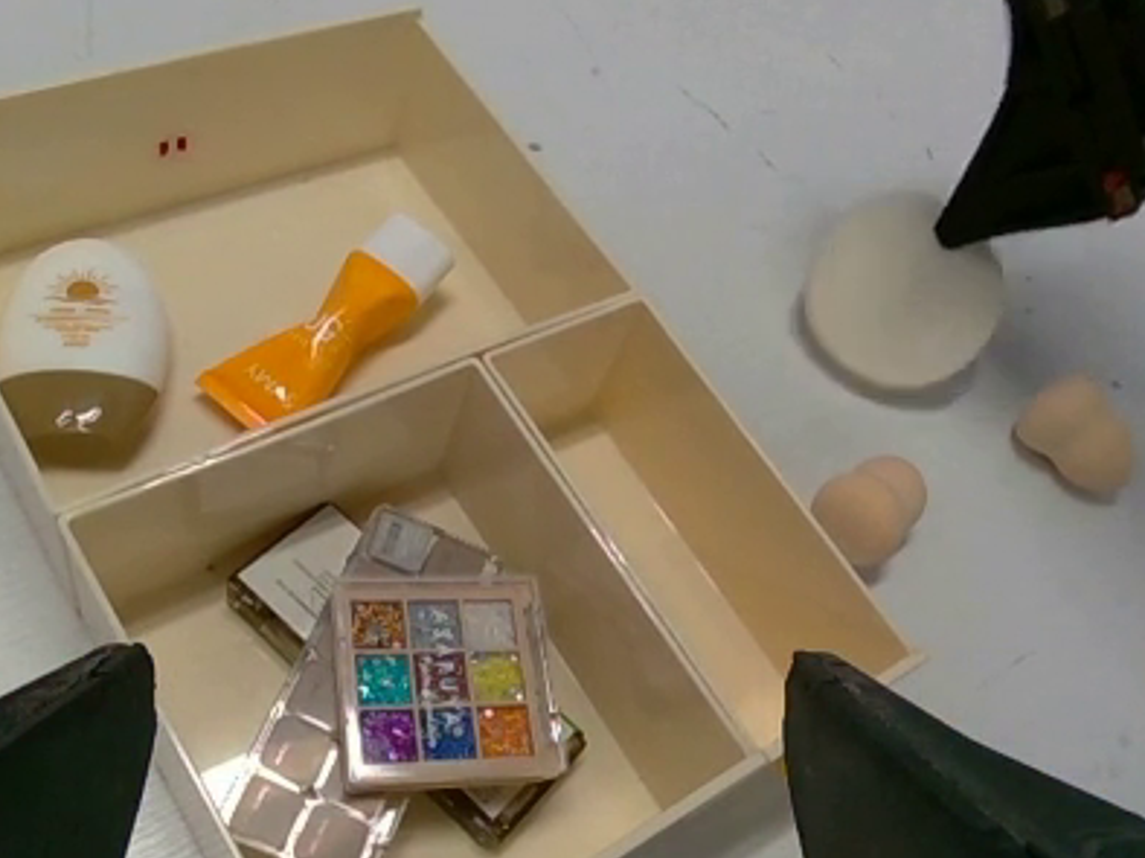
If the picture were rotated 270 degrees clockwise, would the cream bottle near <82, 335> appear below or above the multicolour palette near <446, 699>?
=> below
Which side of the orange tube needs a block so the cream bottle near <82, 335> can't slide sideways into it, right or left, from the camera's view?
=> left
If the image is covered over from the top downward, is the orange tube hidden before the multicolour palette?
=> yes
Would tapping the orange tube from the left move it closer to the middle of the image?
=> yes
